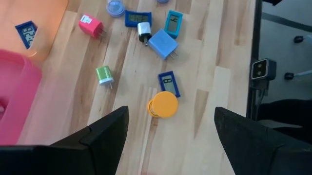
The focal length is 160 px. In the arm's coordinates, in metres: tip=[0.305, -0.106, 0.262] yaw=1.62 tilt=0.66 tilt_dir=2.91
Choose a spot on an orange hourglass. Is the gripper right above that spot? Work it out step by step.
Orange hourglass: at (163, 104)
Going straight down, the gripper lands at: (138, 128)
Gap right in the image ~ 0.031 m
Gap up in the image ~ 0.037 m
Image right, in the arm's axes = (cos(yaw), sin(yaw)) = (cos(1.62), sin(1.62)) = (-0.049, 0.999)
Image up, in the arm's axes = (-sin(yaw), cos(yaw)) = (-0.999, -0.049)
Move = gap right * image right + gap up * image up = 0.031 * (-0.049, 0.999) + 0.037 * (-0.999, -0.049) = (-0.038, 0.029) m
Goal = tip + move = (0.305, -0.106) + (-0.038, 0.029) = (0.267, -0.077) m
Length of the move = sqrt((-0.038)**2 + 0.029**2) = 0.048 m
Lined up (within 0.02 m)? 0.048 >= 0.02, so no
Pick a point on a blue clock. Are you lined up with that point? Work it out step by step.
Blue clock: at (168, 83)
Going straight down, the gripper lands at: (138, 128)
Gap right in the image ~ 0.064 m
Gap up in the image ~ 0.099 m
Image right, in the arm's axes = (cos(yaw), sin(yaw)) = (cos(1.62), sin(1.62)) = (-0.049, 0.999)
Image up, in the arm's axes = (-sin(yaw), cos(yaw)) = (-0.999, -0.049)
Move = gap right * image right + gap up * image up = 0.064 * (-0.049, 0.999) + 0.099 * (-0.999, -0.049) = (-0.102, 0.059) m
Goal = tip + move = (0.305, -0.106) + (-0.102, 0.059) = (0.203, -0.047) m
Length of the move = sqrt((-0.102)**2 + 0.059**2) = 0.118 m
Lined up (within 0.02 m)? 0.118 >= 0.02, so no
